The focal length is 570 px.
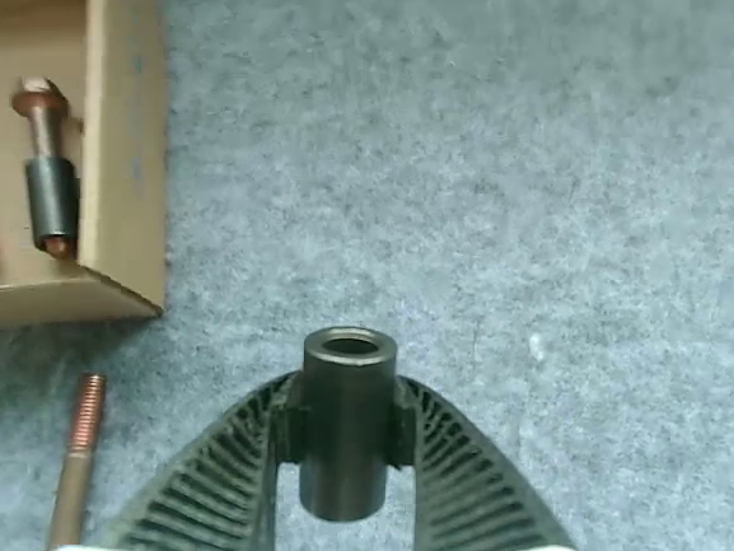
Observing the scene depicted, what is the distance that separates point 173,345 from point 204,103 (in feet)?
0.342

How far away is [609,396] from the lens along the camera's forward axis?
203mm

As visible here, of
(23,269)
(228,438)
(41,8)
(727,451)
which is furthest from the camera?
(41,8)

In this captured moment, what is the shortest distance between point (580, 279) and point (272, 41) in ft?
0.541

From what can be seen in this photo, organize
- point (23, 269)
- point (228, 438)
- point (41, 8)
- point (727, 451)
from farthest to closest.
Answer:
1. point (41, 8)
2. point (23, 269)
3. point (727, 451)
4. point (228, 438)

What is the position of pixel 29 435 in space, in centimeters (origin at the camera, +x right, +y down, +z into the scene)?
(-12.5, 6.0, 21.6)

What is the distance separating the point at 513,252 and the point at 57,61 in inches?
8.49

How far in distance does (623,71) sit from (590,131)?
3.1 centimetres

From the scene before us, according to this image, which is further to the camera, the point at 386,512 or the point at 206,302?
the point at 206,302

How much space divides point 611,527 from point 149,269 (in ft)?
0.608

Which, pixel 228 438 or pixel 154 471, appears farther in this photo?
pixel 154 471

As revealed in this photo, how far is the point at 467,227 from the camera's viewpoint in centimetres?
22.4

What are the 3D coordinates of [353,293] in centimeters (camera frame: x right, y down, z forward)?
(-0.5, 0.7, 22.1)

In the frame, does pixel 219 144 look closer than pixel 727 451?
No

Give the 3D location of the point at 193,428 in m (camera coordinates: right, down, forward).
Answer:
(-0.063, 0.056, 0.211)

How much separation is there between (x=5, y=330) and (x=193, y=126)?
0.361 feet

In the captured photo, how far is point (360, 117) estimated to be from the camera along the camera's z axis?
24.1 centimetres

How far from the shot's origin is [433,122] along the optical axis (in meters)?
0.238

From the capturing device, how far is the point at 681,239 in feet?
0.710

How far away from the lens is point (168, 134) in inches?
9.69

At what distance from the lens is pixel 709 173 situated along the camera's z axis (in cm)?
22.2

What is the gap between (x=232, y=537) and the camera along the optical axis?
8.1cm

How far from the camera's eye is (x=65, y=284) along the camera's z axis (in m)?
0.178
